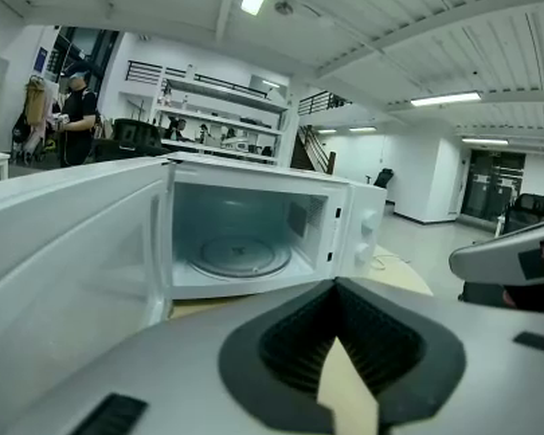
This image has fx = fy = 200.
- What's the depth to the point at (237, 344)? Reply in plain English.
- The camera sees the point at (237, 344) at a depth of 2.0 in.
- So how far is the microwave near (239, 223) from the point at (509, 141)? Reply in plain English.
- Going straight from the microwave near (239, 223) to the point at (509, 141) covers 245.4 in.
